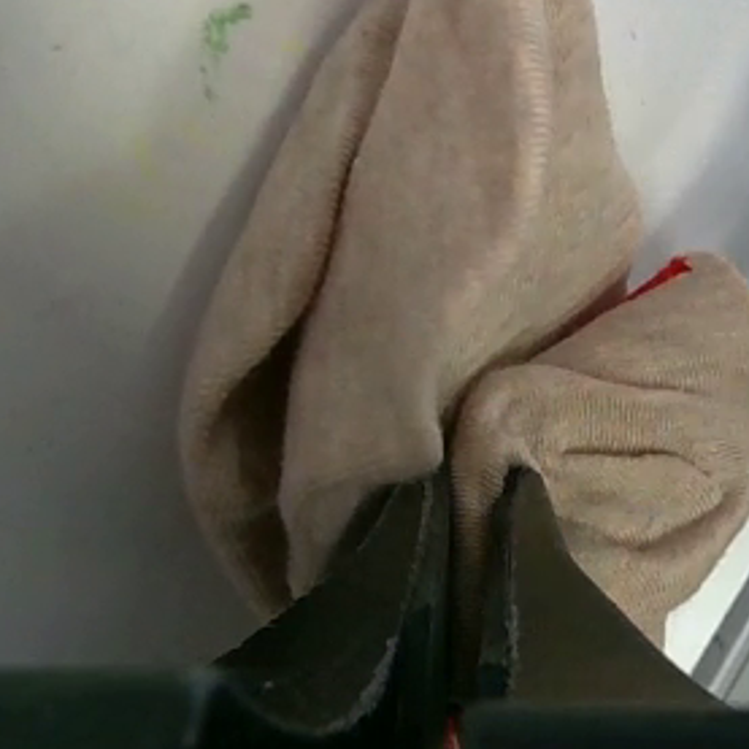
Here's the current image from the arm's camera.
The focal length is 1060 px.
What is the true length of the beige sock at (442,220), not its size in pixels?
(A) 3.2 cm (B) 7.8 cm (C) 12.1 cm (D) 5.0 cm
B

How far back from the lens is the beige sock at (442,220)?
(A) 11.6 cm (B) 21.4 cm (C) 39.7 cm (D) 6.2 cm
A

